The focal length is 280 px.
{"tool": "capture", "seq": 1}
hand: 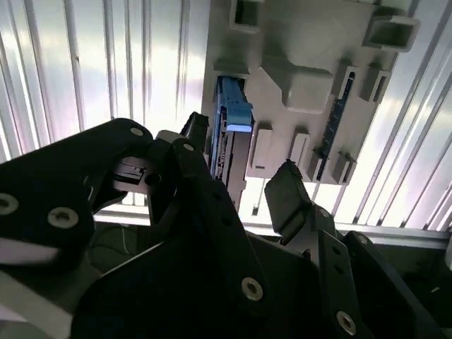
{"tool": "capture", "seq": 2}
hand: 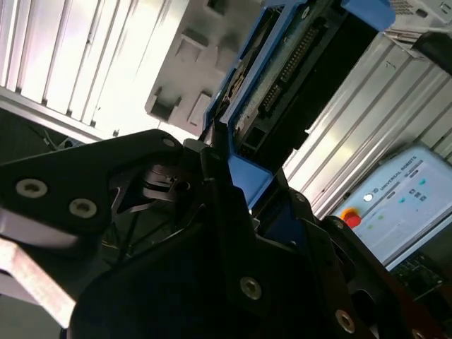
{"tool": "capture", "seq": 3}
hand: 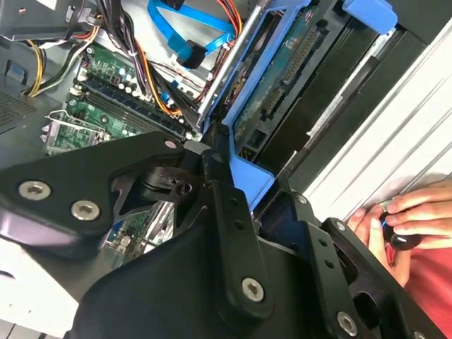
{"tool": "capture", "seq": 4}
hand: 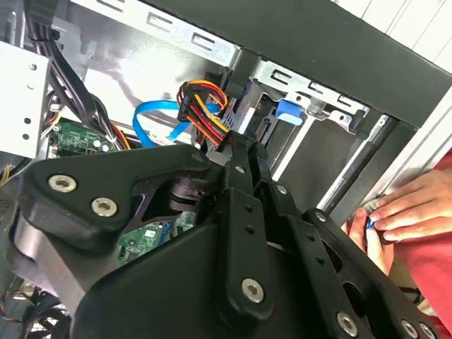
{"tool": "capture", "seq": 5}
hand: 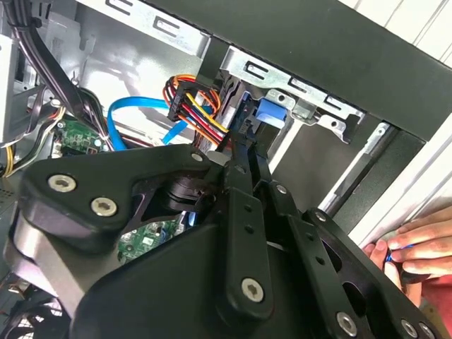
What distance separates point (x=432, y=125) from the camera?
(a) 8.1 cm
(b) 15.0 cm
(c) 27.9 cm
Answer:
b
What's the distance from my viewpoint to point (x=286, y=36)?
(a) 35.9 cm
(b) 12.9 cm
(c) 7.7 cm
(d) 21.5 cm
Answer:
b
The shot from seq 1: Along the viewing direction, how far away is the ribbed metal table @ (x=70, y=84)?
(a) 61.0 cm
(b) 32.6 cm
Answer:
b
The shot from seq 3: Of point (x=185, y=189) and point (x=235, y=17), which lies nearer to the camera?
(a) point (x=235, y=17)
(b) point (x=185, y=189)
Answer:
b
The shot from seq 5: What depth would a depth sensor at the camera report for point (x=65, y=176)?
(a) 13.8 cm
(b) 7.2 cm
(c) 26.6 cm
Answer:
b
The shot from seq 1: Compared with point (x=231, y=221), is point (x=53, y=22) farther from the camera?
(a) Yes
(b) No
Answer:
a
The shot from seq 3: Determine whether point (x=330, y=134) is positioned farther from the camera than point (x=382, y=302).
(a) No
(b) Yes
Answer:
b
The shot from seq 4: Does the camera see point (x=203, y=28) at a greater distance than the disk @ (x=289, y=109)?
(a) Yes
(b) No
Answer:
b
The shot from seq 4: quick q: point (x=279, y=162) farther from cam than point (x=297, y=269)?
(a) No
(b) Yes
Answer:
b
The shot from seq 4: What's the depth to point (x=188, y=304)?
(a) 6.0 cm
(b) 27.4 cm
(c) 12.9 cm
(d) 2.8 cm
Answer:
a
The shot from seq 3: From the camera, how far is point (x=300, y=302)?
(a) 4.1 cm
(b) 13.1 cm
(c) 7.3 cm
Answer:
c
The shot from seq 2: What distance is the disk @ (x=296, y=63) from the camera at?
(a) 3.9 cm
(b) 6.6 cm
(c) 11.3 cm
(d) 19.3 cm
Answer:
c
